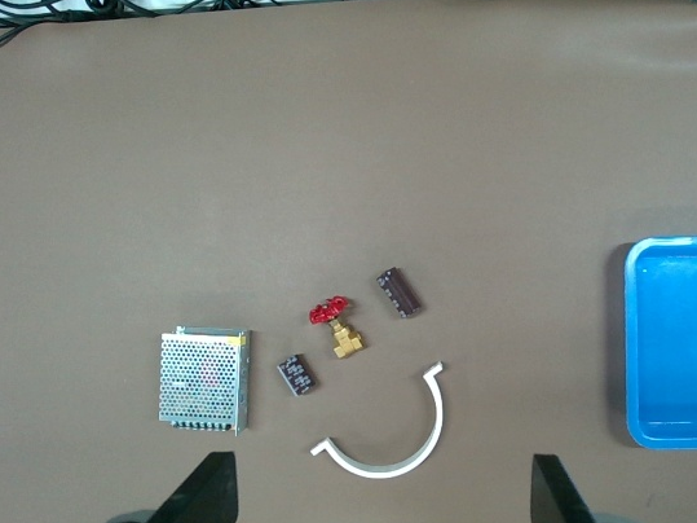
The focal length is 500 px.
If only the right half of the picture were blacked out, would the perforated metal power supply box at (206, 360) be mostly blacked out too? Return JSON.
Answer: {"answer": "no"}
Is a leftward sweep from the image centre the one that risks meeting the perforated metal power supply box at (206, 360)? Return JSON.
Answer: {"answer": "yes"}
